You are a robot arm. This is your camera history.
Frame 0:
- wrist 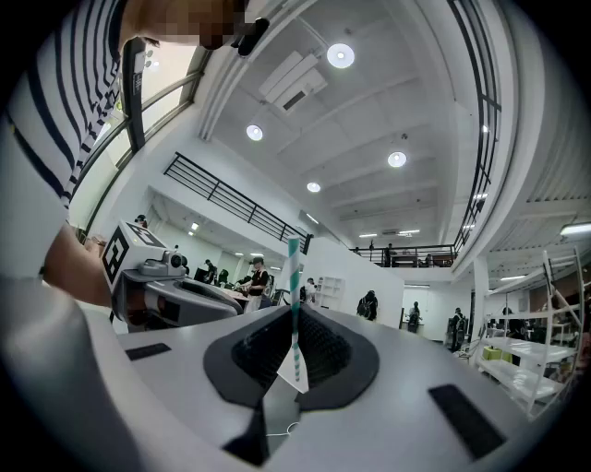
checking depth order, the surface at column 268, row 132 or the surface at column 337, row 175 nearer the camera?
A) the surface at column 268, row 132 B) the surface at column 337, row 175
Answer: A) the surface at column 268, row 132
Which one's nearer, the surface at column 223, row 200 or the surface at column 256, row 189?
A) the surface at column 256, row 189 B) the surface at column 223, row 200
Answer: B) the surface at column 223, row 200
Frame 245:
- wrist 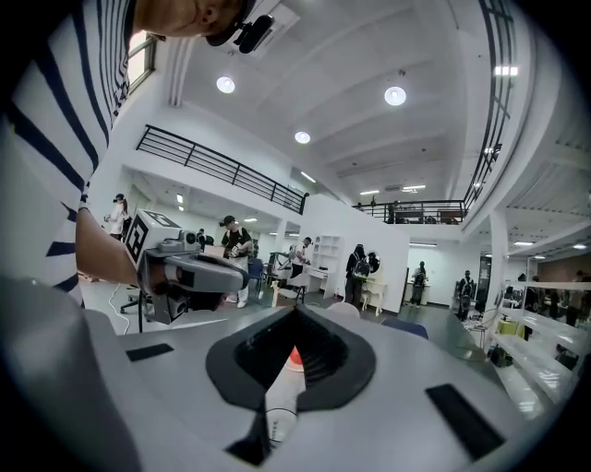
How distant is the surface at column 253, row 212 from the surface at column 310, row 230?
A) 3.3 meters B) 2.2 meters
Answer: B) 2.2 meters
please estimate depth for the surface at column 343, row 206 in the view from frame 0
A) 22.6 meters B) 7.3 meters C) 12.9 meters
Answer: B) 7.3 meters
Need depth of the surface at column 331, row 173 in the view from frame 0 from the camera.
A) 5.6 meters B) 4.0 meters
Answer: A) 5.6 meters
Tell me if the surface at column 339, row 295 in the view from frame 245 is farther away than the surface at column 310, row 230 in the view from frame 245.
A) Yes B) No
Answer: B) No
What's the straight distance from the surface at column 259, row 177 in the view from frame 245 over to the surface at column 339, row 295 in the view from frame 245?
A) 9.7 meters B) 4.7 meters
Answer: B) 4.7 meters
